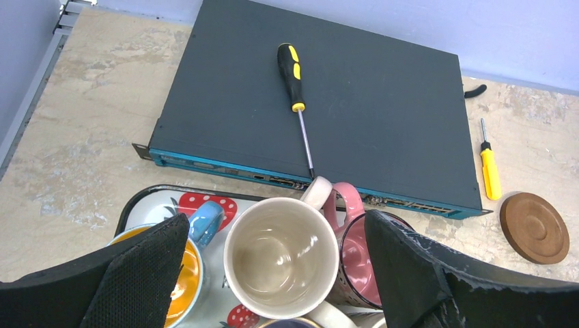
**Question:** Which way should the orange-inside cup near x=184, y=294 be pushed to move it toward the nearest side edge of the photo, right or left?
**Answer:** left

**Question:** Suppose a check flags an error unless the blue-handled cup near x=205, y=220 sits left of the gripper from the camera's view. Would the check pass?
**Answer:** yes

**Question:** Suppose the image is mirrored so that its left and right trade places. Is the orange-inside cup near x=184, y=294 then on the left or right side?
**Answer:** right

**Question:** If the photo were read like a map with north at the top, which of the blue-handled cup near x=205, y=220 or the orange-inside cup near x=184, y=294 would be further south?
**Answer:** the orange-inside cup

